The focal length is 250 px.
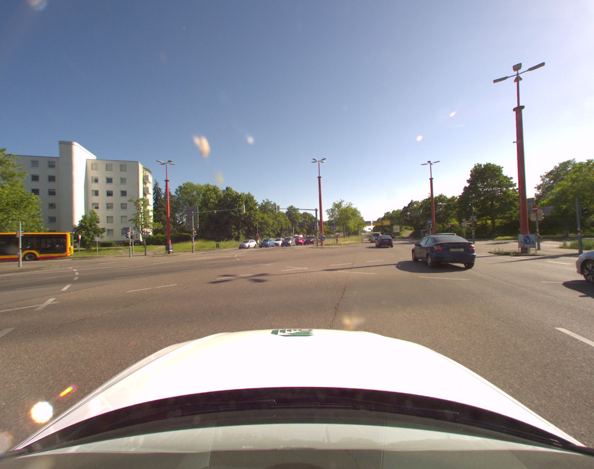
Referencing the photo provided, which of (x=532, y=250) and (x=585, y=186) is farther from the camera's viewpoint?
(x=585, y=186)

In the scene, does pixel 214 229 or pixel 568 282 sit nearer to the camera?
pixel 568 282

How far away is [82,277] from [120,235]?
51.1 metres

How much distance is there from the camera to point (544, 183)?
61.4 m

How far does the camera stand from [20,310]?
5.57 meters

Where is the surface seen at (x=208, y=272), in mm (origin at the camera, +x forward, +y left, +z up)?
(10835, 3839, -1637)

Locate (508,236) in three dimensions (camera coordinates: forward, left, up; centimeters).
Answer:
(4158, -3333, -33)

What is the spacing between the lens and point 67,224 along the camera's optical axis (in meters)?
47.0

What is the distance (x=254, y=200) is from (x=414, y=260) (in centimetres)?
5137

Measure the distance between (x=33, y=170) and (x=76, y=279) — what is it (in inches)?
2337

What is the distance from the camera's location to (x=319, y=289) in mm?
7083

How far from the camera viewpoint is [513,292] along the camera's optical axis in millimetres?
6321

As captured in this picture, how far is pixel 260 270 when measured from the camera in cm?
1129

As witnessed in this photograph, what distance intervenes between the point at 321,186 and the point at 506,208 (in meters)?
32.7

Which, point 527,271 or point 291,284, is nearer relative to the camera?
point 291,284

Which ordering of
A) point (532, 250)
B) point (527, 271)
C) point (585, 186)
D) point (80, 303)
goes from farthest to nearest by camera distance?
point (585, 186)
point (532, 250)
point (527, 271)
point (80, 303)

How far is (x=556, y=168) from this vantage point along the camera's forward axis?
195 ft

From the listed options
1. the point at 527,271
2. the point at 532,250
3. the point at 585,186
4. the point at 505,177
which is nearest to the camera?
the point at 527,271

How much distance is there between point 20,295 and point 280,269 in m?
8.50

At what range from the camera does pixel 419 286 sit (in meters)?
7.20

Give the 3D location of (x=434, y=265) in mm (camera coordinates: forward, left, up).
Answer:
(10898, -5739, -1288)

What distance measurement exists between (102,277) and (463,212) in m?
56.4

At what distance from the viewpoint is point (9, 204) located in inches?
1258
